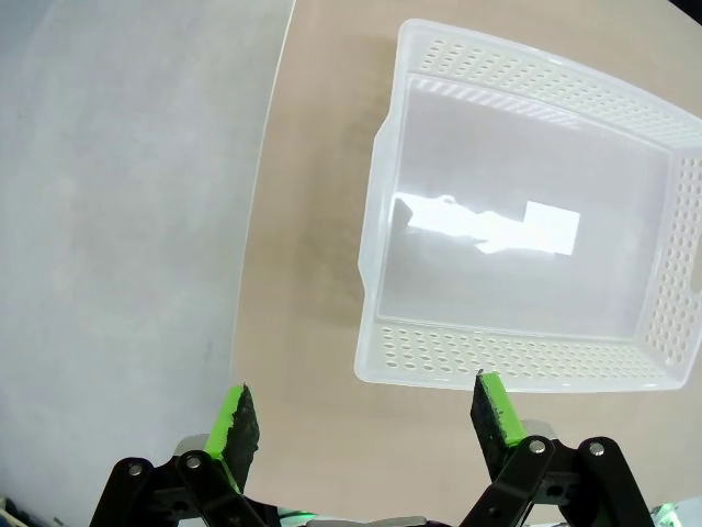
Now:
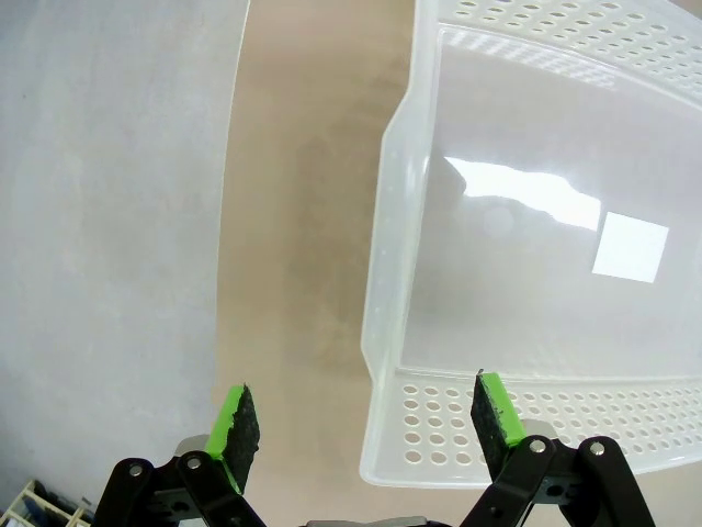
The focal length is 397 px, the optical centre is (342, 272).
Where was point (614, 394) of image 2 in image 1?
[551, 345]
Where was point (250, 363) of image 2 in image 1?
[265, 314]
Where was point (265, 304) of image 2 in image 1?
[281, 265]
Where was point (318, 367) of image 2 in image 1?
[317, 316]
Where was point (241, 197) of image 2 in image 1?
[269, 186]
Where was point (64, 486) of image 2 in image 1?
[36, 506]
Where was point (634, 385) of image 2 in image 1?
[567, 341]
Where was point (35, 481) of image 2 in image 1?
[7, 499]
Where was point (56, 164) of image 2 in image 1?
[51, 182]
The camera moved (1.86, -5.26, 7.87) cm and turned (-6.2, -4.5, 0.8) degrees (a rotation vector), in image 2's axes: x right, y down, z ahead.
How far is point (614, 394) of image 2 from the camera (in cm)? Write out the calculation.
Same point in image 1: (551, 345)
Lens distortion: too large to triangulate
Depth: about 20.4 cm
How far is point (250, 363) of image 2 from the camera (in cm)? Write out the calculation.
Same point in image 1: (265, 314)
Lens distortion: small
Corrected for the turn = (265, 314) rotated by (6.2, 4.5, -0.8) degrees = (298, 271)
Disparity in y = 271 - 363 = -92 px
Pixels from centre = 271 - 272 = -1 px
Depth = (focal length * move down - pixels from centre * move ahead) / disparity = (397 * (-5.26) - (-1) * 7.87) / (-92) = (-2088.22 - (-7.87)) / (-92) = -2080.35 / (-92) = 22.6 cm
